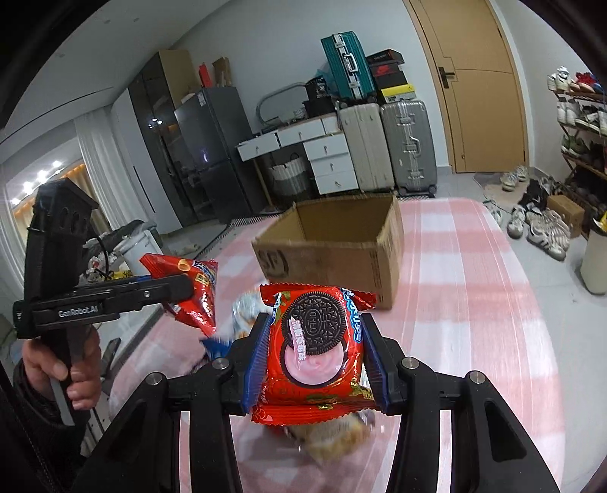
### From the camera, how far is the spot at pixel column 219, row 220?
about 287.0 centimetres

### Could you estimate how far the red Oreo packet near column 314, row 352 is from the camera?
about 10.1 centimetres

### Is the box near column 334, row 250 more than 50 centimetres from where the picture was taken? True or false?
false

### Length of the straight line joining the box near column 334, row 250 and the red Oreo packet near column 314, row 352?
about 21.0 centimetres

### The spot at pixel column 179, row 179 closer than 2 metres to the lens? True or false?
false

